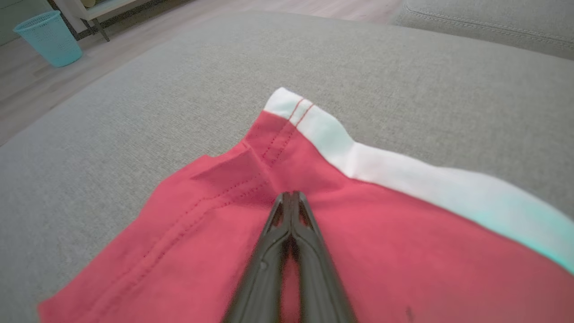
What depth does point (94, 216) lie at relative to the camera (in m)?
0.145

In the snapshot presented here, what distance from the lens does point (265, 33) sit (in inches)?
10.50

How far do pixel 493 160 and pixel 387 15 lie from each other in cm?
131.0

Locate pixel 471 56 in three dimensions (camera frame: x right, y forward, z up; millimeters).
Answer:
(144, 167, 97)

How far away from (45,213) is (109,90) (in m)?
0.163

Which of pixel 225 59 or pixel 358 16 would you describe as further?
pixel 358 16

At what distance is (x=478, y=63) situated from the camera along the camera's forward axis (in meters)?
0.160

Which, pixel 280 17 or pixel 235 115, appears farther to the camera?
pixel 280 17

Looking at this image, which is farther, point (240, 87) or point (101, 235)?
point (240, 87)

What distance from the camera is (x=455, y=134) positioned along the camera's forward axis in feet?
0.402

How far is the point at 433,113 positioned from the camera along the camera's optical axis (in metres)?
0.135

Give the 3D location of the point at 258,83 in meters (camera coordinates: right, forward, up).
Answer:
(-0.025, 0.194, 0.085)

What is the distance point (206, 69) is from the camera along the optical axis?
0.234 meters

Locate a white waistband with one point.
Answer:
(385, 171)

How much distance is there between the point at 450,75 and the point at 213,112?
181 millimetres

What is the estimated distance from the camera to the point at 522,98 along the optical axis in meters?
0.131

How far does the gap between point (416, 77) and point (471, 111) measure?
1.90 inches

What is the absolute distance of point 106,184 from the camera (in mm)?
161
